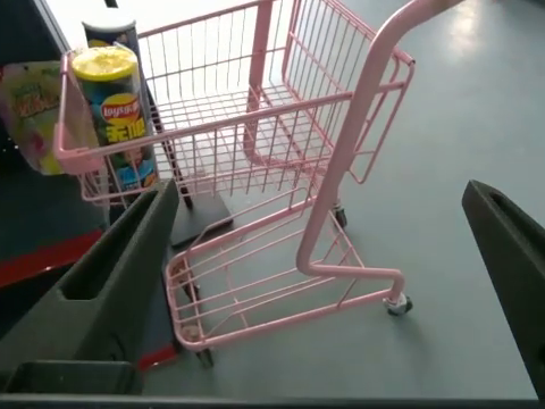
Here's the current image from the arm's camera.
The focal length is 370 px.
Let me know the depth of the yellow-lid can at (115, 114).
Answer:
Approx. 0.440m.
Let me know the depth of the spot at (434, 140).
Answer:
Approx. 1.536m.
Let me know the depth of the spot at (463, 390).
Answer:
Approx. 0.907m.
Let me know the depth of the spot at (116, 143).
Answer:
Approx. 0.460m.
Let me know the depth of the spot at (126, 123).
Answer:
Approx. 0.455m.
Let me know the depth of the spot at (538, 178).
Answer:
Approx. 1.392m.
